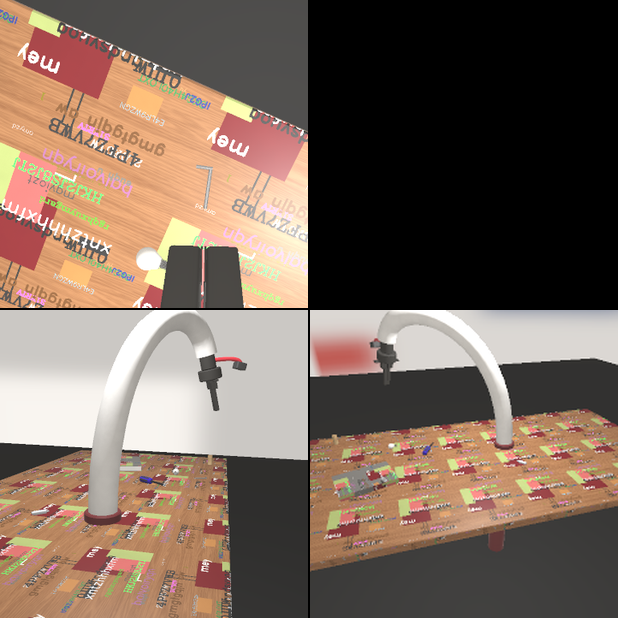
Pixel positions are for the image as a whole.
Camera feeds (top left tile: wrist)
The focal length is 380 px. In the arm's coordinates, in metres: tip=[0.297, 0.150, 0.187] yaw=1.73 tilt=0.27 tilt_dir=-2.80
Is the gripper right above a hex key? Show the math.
Hex key: pixel (208, 182)
Going straight down, the gripper lands at: (217, 149)
Gap right in the image: about -0.009 m
Gap up in the image: about -0.036 m
Image right, in the arm's axes = (cos(yaw), sin(yaw)) = (cos(1.73), sin(1.73)) = (-0.159, 0.987)
Image up, in the arm's axes = (-sin(yaw), cos(yaw)) = (-0.987, -0.159)
Move = gap right * image right + gap up * image up = -0.009 * (-0.159, 0.987) + (-0.036) * (-0.987, -0.159) = (0.037, -0.003) m
Goal = tip + move = (0.297, 0.150) + (0.037, -0.003) = (0.334, 0.147) m
Length of the move = sqrt(0.037^2 + (-0.003)^2) = 0.037 m
Lined up (within 0.02 m)? 0.037 >= 0.02, so no
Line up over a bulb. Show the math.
Bulb: pixel (150, 259)
Going straight down, the gripper lands at: (217, 149)
Gap right in the image: about -0.067 m
Gap up in the image: about -0.117 m
Image right, in the arm's axes = (cos(yaw), sin(yaw)) = (cos(1.73), sin(1.73)) = (-0.159, 0.987)
Image up, in the arm's axes = (-sin(yaw), cos(yaw)) = (-0.987, -0.159)
Move = gap right * image right + gap up * image up = -0.067 * (-0.159, 0.987) + (-0.117) * (-0.987, -0.159) = (0.126, -0.048) m
Goal = tip + move = (0.297, 0.150) + (0.126, -0.048) = (0.423, 0.102) m
Length of the move = sqrt(0.126^2 + (-0.048)^2) = 0.135 m
Lined up before moving (within 0.02 m)? 0.135 >= 0.02, so no
